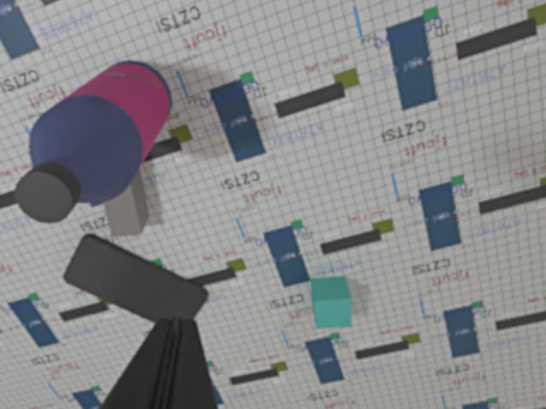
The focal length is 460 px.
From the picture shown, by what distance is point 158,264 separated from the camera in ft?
1.565

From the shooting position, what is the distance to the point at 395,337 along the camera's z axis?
53.3 centimetres

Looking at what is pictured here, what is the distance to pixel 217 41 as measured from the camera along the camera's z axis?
0.373 metres

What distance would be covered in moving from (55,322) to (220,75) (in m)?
0.347

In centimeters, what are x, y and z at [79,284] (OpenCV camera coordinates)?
(-21.0, 8.6, 47.7)

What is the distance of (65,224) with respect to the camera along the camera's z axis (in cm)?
45.1

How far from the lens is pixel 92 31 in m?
0.364

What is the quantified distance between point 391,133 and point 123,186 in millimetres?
247

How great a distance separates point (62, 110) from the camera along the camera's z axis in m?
0.255

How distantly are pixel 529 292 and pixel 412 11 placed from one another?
0.320m

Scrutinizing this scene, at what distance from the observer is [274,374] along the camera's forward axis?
0.557 meters

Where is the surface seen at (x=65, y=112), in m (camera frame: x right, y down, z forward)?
(-0.122, -0.054, 0.254)

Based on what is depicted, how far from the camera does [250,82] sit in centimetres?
39.0
